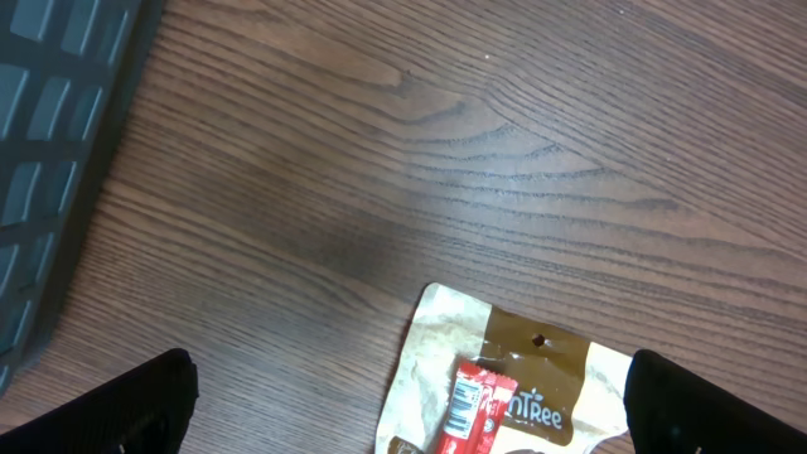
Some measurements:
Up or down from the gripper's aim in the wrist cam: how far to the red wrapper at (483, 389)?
0.109 m down

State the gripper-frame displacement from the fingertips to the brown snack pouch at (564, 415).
0.097 m to the right, 0.139 m down, 0.101 m forward

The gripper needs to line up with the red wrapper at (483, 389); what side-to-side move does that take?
0.044 m to the right

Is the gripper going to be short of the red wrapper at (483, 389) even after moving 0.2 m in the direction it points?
No

